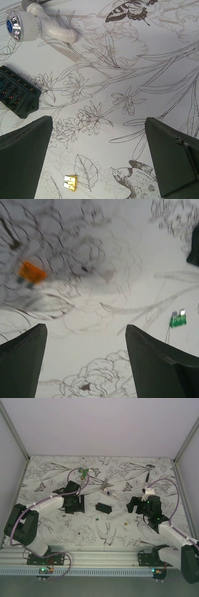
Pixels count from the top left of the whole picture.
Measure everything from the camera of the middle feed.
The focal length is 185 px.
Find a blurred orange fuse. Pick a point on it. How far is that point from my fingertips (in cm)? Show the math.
Where the fingertips would meet: at (79, 327), depth ~ 15.0 cm
Blurred orange fuse: at (32, 273), depth ~ 14.3 cm
Forward = object depth - fingertip depth = 14.3 - 15.0 = -0.7 cm
Right of the fingertips ~ -3.7 cm
Down from the fingertips ~ -4.3 cm
Total distance = sqrt(forward**2 + right**2 + down**2) = sqrt((-0.7)**2 + (-3.7)**2 + (-4.3)**2) = 5.7 cm
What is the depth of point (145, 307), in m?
0.19
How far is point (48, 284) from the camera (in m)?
0.15
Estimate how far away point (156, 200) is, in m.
0.14
